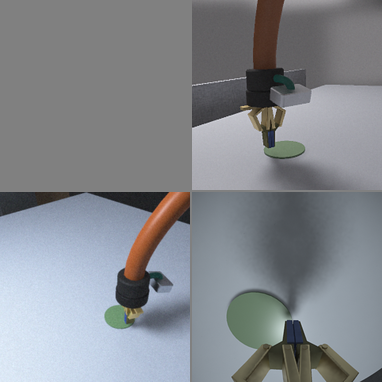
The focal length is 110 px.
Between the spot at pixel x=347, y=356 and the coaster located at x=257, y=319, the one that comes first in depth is the coaster located at x=257, y=319.
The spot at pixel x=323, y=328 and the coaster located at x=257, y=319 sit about 9.0 cm from each other.
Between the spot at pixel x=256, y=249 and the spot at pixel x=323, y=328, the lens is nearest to the spot at pixel x=256, y=249.
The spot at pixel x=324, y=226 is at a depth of 11.0 cm.
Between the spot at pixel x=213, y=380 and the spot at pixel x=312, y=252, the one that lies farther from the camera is the spot at pixel x=213, y=380.
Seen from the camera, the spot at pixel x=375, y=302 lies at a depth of 13.4 cm.
